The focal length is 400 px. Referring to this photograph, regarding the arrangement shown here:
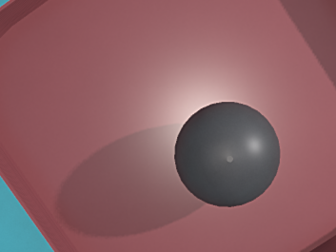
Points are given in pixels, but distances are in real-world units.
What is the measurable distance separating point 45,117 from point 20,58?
48mm

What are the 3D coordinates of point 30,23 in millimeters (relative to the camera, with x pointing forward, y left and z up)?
(315, 103, 77)

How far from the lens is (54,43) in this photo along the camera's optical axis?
0.314 metres

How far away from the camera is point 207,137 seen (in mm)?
237

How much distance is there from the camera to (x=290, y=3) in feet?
0.972

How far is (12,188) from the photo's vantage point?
0.948 feet

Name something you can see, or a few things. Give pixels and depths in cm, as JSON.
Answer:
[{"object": "tray", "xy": [168, 51], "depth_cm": 30.5}, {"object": "ball", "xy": [227, 154], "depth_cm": 23.1}]

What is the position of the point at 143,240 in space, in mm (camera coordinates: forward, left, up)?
(308, 19, -90)

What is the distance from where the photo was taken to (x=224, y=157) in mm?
231

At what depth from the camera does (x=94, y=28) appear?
0.311 metres

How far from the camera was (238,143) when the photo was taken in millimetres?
232

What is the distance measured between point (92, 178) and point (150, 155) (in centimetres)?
4.9

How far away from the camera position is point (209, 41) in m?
0.302
